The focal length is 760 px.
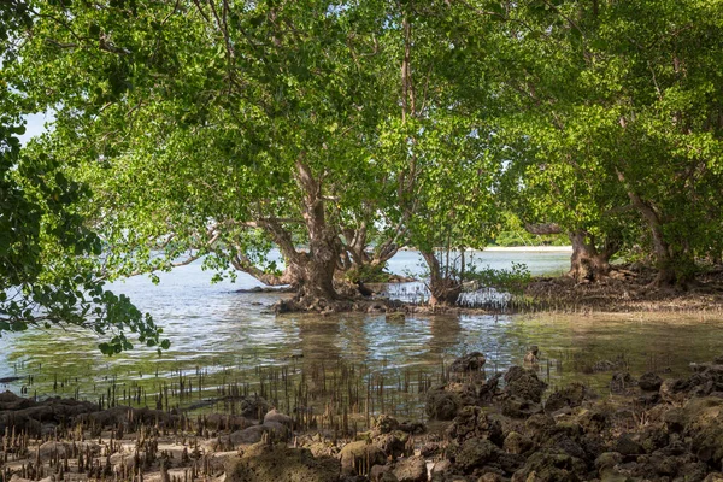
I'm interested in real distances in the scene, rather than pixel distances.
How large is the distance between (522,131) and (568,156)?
197cm

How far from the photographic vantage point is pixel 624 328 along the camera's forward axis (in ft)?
73.6

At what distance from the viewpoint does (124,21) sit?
1661 cm

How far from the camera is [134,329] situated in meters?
7.52

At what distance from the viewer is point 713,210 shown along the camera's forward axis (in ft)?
96.9

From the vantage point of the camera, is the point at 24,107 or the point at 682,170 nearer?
the point at 24,107

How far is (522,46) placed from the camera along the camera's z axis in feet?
96.2

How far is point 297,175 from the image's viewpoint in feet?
93.4

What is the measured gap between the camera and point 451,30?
8219 mm

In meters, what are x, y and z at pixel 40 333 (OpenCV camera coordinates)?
(-10.53, 3.02, 24.92)

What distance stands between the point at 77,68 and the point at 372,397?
13.0 metres

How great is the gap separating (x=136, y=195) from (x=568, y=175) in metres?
15.2

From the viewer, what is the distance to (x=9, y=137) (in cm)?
634

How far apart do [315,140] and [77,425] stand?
13721 millimetres

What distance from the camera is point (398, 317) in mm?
26188

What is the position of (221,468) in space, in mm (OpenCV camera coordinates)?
(-1472, 2382, 7969)

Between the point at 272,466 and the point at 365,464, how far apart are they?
1.33 meters

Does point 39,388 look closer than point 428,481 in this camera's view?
No

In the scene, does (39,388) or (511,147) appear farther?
(511,147)

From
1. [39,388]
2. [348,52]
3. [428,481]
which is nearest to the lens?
[428,481]

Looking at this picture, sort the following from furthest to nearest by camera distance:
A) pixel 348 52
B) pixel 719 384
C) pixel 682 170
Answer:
pixel 682 170 → pixel 348 52 → pixel 719 384

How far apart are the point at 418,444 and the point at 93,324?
4.31 metres

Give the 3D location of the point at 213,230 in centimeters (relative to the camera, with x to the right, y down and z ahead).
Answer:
(-526, -36, 2706)
